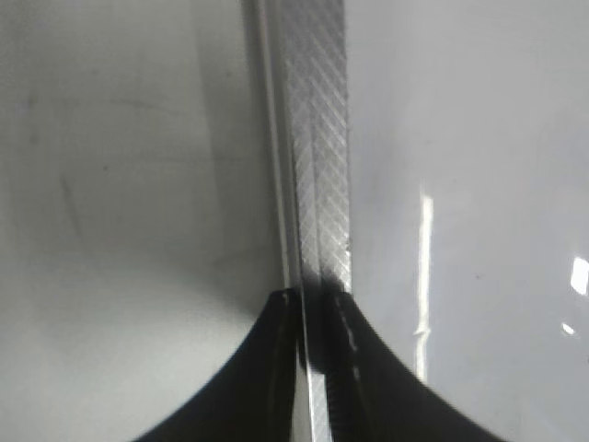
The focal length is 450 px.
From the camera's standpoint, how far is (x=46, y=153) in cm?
9.3

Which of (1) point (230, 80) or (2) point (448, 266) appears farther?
(2) point (448, 266)

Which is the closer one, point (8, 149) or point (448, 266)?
point (8, 149)

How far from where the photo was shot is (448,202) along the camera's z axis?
13.0 centimetres

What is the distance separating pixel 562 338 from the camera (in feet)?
0.545

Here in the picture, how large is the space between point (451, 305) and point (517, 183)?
4.2 centimetres

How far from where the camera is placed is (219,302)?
11.6 cm

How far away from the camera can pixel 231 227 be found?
111 millimetres

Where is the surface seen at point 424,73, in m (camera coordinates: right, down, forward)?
(0.033, -0.034, 0.115)

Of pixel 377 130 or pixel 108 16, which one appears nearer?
pixel 108 16

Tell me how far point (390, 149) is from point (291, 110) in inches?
1.29

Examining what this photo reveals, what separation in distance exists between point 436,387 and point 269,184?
0.094m

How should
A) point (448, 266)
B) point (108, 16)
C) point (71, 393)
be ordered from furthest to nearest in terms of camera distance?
point (448, 266) → point (71, 393) → point (108, 16)

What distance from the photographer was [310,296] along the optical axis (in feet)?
0.369

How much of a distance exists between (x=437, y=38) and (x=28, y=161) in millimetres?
97

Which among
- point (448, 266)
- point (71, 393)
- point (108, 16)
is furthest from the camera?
point (448, 266)

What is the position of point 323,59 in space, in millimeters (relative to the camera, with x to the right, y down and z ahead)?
(6, -32, 99)

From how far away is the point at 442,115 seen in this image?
0.121m

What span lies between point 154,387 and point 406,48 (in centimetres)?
10.6

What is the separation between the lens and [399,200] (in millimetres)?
124

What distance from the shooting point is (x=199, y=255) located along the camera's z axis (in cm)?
11.0

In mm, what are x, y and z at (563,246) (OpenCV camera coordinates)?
(89, 13, 151)
